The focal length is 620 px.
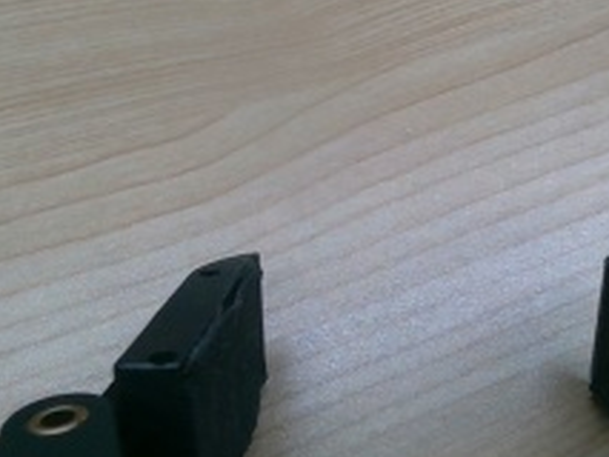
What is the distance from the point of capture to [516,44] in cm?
15.1

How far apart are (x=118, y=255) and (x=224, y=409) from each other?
5.7cm

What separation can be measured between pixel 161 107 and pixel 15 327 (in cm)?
5.7

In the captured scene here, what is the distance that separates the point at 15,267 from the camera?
124mm

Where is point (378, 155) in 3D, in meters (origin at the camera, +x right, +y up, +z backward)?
(0.016, 0.016, -0.134)

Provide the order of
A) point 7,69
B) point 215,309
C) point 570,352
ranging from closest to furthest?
point 215,309 < point 570,352 < point 7,69

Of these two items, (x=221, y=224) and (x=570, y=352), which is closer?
(x=570, y=352)

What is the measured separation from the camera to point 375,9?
161 mm

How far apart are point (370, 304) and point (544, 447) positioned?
0.128 feet

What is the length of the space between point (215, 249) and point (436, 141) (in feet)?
0.173

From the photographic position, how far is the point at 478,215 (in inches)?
4.86

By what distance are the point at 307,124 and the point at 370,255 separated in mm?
37

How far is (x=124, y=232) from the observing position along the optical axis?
0.127 meters

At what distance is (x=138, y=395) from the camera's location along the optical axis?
0.066 meters

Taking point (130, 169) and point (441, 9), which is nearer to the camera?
point (130, 169)

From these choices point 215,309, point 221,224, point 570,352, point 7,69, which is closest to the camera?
point 215,309

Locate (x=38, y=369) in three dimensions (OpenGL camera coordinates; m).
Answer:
(-0.046, -0.025, -0.112)

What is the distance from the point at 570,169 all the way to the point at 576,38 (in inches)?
1.70

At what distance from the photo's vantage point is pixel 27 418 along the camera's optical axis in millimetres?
66

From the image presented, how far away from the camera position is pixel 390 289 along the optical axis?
116 millimetres

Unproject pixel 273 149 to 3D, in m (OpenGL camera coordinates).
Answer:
(-0.006, 0.017, -0.137)

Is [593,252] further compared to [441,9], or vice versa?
[441,9]

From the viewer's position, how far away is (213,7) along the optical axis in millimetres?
165
